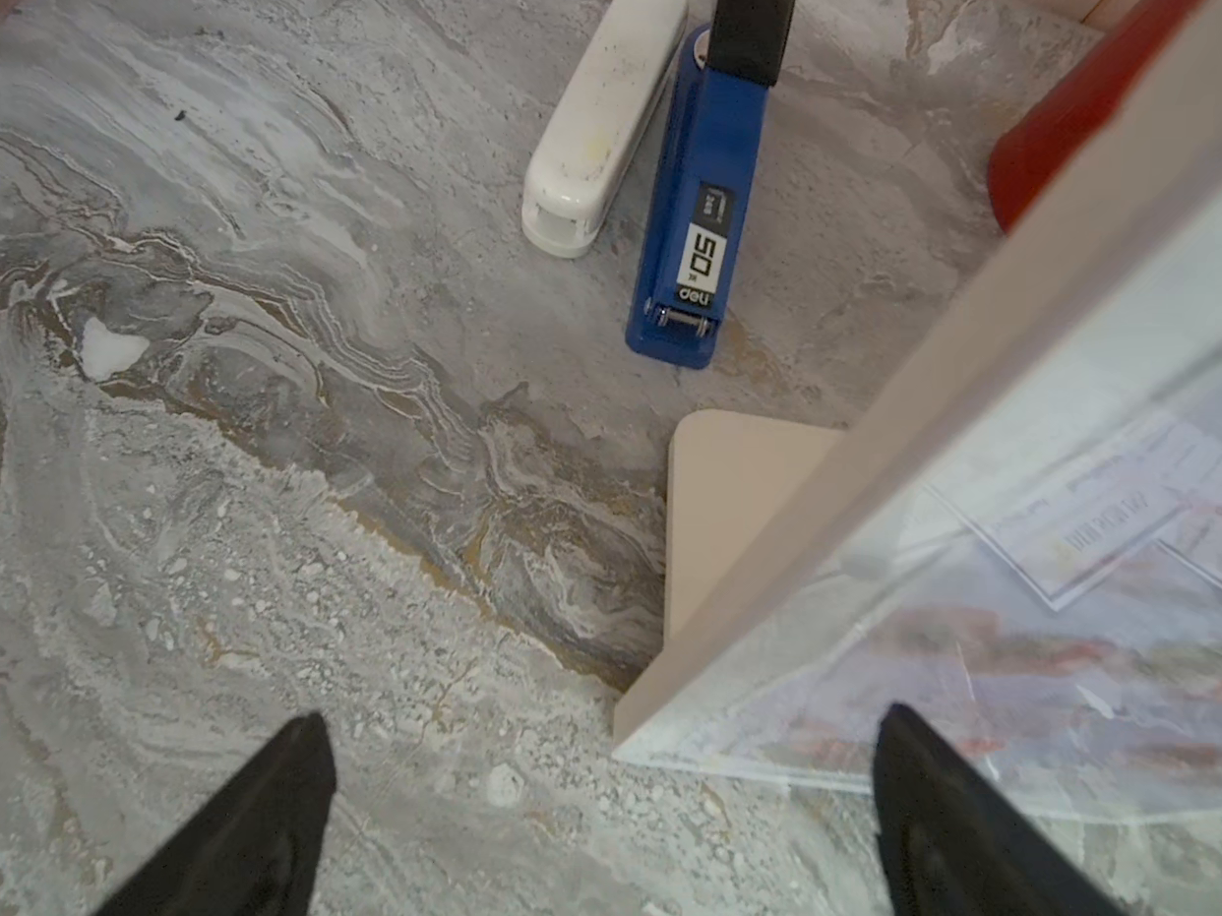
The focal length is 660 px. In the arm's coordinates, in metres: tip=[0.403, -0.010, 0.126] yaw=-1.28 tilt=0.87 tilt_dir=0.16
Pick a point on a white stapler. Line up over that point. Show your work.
White stapler: pixel (600, 118)
Where the gripper would land: (544, 695)
Error right in the picture ~ 0.012 m
Error up in the picture ~ 0.170 m
Picture right, in the arm's axes = (cos(yaw), sin(yaw)) = (cos(-1.28), sin(-1.28)) = (0.287, -0.958)
Picture up, in the arm's axes = (-sin(yaw), cos(yaw)) = (0.958, 0.287)
Move = error right * picture right + error up * picture up = 0.012 * (0.287, -0.958) + 0.170 * (0.958, 0.287) = (0.166, 0.037) m
Goal = tip + move = (0.403, -0.010) + (0.166, 0.037) = (0.569, 0.027) m
Length of the move = sqrt(0.166**2 + 0.037**2) = 0.170 m
Lined up before the move (within 0.02 m)? 0.170 >= 0.02, so no
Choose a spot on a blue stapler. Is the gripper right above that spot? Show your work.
Blue stapler: pixel (696, 191)
Where the gripper would land: (544, 695)
Error right in the picture ~ 0.044 m
Error up in the picture ~ 0.142 m
Picture right, in the arm's axes = (cos(yaw), sin(yaw)) = (cos(-1.28), sin(-1.28)) = (0.287, -0.958)
Picture up, in the arm's axes = (-sin(yaw), cos(yaw)) = (0.958, 0.287)
Move = error right * picture right + error up * picture up = 0.044 * (0.287, -0.958) + 0.142 * (0.958, 0.287) = (0.149, -0.001) m
Goal = tip + move = (0.403, -0.010) + (0.149, -0.001) = (0.552, -0.011) m
Length of the move = sqrt(0.149**2 + (-0.001)**2) = 0.149 m
Lined up (within 0.02 m)? 0.149 >= 0.02, so no
